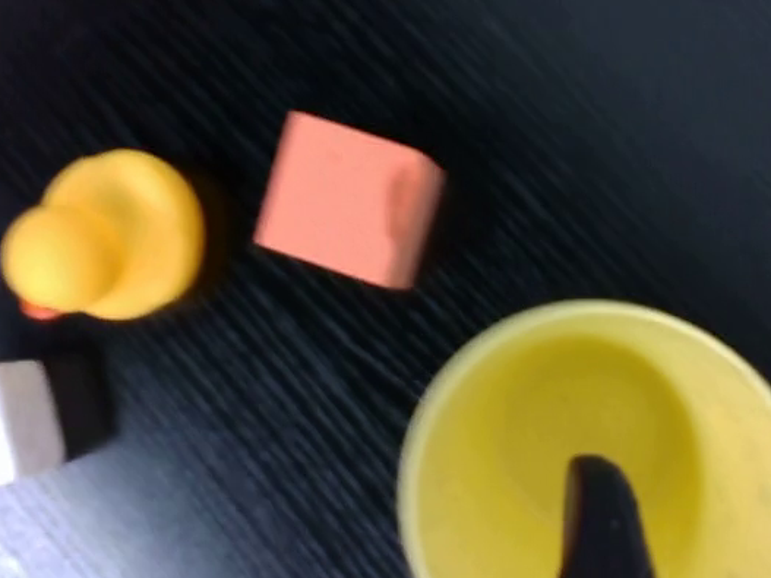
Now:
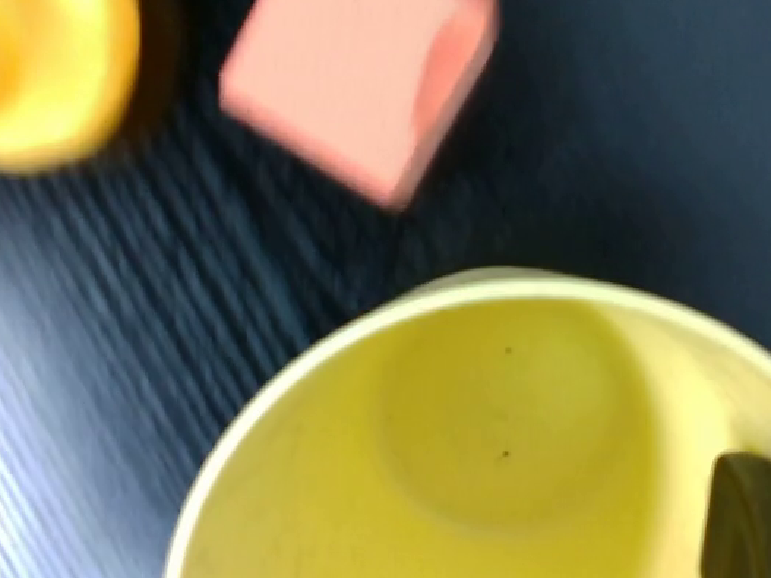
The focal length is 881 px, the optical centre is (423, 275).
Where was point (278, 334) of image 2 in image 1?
[332, 402]
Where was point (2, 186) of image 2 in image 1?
[122, 340]
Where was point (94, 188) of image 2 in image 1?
[184, 325]
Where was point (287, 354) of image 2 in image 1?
[343, 414]
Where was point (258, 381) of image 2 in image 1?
[325, 439]
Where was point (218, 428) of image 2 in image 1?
[304, 479]
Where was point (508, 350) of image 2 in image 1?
[493, 377]
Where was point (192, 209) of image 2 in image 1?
[255, 327]
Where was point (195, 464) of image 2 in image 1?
[293, 509]
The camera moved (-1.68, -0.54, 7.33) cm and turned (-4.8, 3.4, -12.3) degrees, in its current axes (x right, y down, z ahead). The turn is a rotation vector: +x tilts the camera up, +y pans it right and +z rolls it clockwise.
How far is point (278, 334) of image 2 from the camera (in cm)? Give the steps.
Same point in image 1: (332, 402)
Lens distortion: small
Corrected for the turn = (332, 402) rotated by (4.8, -3.4, 12.3) degrees = (263, 301)
Parallax in y = 301 - 334 = -33 px
Pixels from centre = 301 - 275 = 26 px
Depth = (focal length * move down - pixels from centre * move ahead) / parallax = (881 * (-0.54) - 26 * 7.33) / (-33) = (-475.74 - 190.58) / (-33) = -666.32 / (-33) = 20.2 cm
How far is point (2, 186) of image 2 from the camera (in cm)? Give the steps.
Same point in image 1: (122, 340)
Lens distortion: small
Corrected for the turn = (122, 340) rotated by (4.8, -3.4, 12.3) degrees = (63, 194)
Parallax in x = 63 - 2 = 61 px
Pixels from centre = 63 - 423 = -360 px
Depth = (focal length * move right - pixels from centre * move ahead) / parallax = (881 * (-1.68) - (-360) * 7.33) / 61 = (-1480.08 - (-2638.8)) / 61 = 1158.72 / 61 = 19.0 cm
